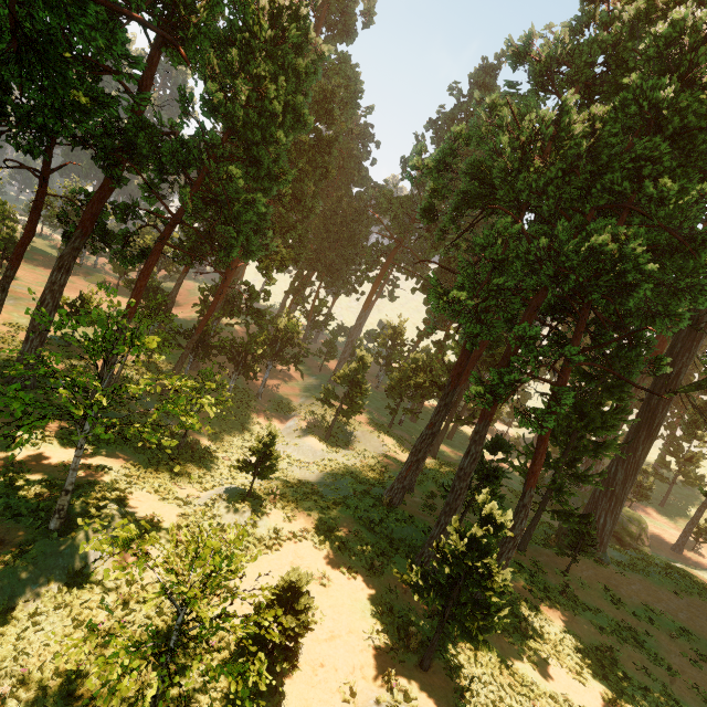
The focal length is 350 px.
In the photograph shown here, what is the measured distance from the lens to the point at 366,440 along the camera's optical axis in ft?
109

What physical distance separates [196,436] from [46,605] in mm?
16462

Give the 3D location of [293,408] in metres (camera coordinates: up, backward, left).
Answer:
(-5.89, -38.06, 6.48)

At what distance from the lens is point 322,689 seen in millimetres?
10266

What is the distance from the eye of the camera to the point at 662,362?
46.6 feet

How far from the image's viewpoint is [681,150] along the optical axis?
43.5 feet

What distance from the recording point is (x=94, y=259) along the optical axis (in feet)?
233

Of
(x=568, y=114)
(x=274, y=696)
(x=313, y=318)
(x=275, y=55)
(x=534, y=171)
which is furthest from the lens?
(x=313, y=318)

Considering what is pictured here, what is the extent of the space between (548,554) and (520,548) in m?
2.34

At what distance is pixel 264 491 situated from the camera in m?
18.7

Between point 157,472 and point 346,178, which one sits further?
point 346,178

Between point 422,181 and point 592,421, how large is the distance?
32.8m

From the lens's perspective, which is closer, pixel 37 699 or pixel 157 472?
pixel 37 699

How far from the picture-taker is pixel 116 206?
840 inches

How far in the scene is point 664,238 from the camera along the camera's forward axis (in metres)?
13.6

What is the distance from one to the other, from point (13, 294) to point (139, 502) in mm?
33290

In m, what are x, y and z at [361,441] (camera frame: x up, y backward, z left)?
(-8.22, -33.09, -0.78)

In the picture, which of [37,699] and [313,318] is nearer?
[37,699]

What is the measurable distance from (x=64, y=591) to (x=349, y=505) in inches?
469

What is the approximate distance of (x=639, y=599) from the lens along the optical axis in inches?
786

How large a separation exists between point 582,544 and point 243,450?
24.0 metres

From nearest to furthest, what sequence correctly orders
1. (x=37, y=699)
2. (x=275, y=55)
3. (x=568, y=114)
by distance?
(x=37, y=699) < (x=568, y=114) < (x=275, y=55)

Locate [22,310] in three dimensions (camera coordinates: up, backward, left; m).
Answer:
(3.81, -31.67, 29.64)
